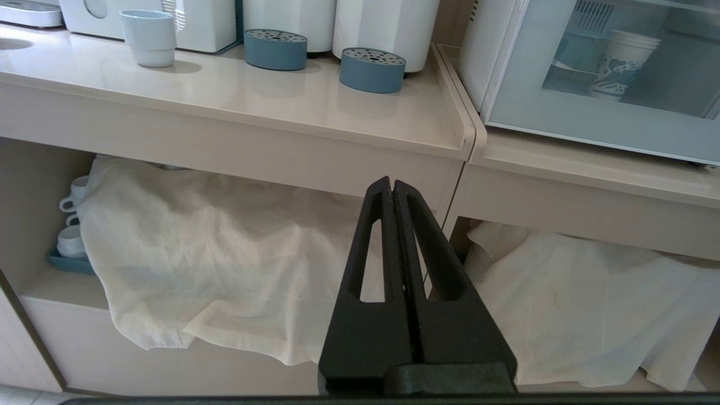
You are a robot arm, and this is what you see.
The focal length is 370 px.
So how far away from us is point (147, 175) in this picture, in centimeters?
I'd say 83.1 centimeters.
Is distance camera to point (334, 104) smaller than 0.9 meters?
Yes
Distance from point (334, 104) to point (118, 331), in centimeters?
It's about 70.2 centimeters.
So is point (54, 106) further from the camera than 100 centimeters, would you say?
No
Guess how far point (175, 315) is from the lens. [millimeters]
787 millimeters from the camera.
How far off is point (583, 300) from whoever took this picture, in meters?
0.750 meters, roughly.
